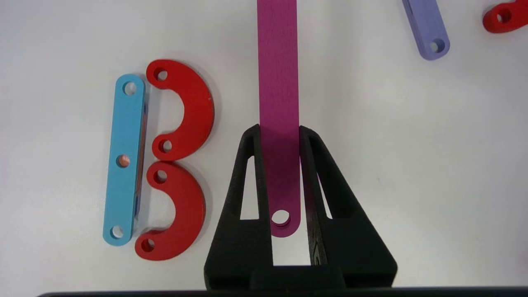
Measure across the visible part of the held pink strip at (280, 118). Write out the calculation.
True size ≈ 1.8 cm
Endpoints: (259, 119), (298, 118)
Size in the image = √((298 - 259)² + (119 - 118)²) = 39 px
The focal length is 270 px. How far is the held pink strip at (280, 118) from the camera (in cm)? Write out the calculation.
Distance = focal length · true size / size in the image = 270 · 1.8 / 39 = 12.5 cm
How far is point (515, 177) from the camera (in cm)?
19.6
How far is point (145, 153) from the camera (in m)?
0.20
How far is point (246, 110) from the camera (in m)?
0.20
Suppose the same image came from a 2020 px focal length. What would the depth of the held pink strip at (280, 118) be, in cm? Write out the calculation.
Distance = focal length · true size / size in the image = 2020 · 1.8 / 39 = 93.2 cm
